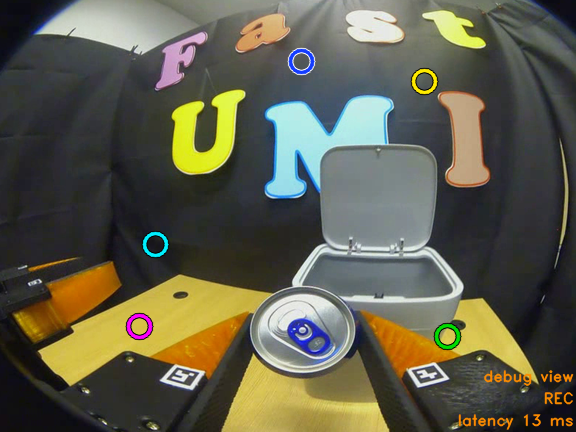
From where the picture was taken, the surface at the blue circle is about 54.9 centimeters away.
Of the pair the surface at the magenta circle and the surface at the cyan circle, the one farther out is the surface at the cyan circle.
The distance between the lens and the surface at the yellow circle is 44.5 centimeters.
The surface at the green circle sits 40.2 centimeters from the camera.
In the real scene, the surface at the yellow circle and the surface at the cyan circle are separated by 110.6 centimeters, point to point.
